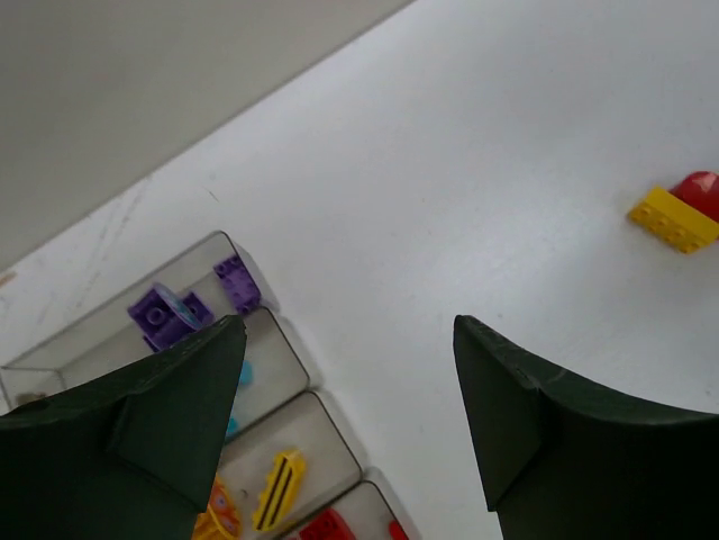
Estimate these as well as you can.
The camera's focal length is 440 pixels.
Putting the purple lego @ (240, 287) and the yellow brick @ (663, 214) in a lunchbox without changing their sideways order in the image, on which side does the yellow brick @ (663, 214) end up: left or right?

right

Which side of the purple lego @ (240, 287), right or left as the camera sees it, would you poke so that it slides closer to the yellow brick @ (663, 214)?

left

